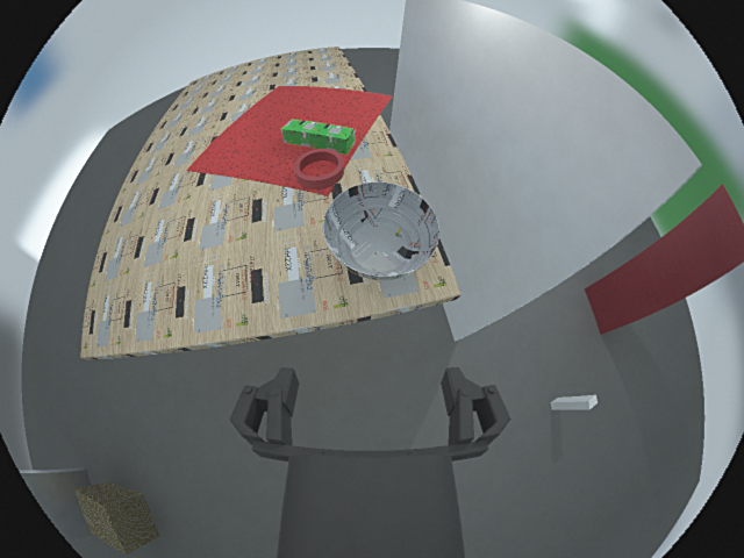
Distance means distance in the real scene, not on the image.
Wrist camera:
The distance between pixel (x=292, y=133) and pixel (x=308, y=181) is 16.0cm.
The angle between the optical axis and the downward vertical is 24 degrees.
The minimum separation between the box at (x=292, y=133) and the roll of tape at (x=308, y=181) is 2.1cm.
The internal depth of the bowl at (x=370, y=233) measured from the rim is 6.1cm.
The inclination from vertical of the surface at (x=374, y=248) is 90 degrees.
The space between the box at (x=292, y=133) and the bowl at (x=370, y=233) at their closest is 15.8cm.
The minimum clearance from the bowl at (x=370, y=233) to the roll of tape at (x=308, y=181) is 8.3cm.
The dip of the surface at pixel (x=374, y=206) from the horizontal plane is 53 degrees.
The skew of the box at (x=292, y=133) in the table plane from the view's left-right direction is 20 degrees.
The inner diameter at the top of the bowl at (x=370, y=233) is 15.9cm.
